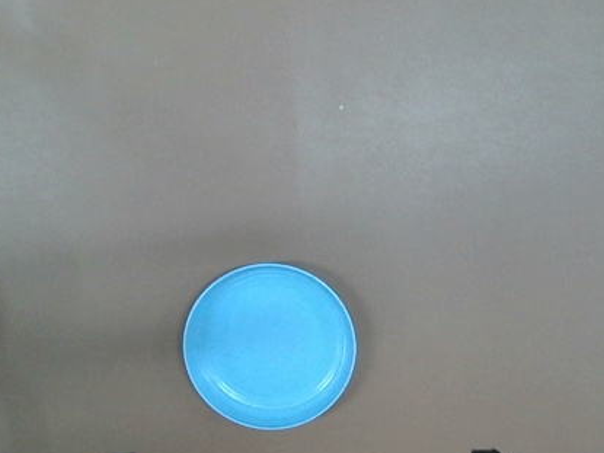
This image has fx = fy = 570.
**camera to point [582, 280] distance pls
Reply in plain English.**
Point [582, 280] sits about 63.5 centimeters away.

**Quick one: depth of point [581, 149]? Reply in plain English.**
About 62.1 centimeters.

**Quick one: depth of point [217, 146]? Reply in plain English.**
The camera is 64.7 centimeters from point [217, 146].

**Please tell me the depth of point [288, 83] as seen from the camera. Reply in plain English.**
63.5 centimeters or so.

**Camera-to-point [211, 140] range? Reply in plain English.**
About 64.7 centimeters.

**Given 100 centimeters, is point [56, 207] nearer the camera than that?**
Yes.

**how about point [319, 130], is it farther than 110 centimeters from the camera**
No.

